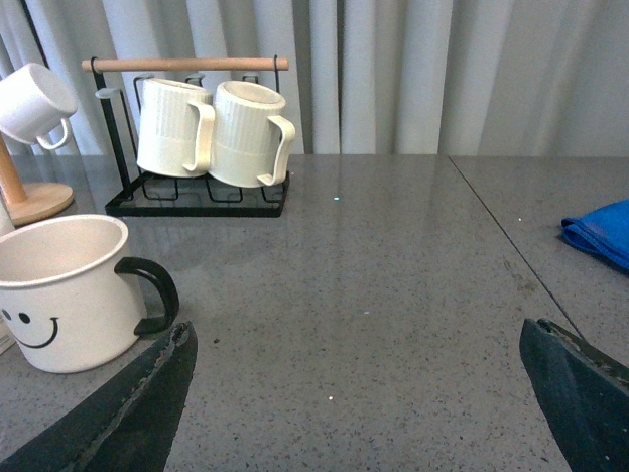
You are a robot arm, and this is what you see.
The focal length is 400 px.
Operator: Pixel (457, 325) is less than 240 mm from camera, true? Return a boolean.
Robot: False
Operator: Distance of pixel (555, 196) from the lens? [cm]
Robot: It's about 54.9 cm away.
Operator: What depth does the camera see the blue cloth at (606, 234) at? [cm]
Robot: The depth is 40.5 cm.
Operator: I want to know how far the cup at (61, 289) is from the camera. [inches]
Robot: About 9.8 in from the camera.
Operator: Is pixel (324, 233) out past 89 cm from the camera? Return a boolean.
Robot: False
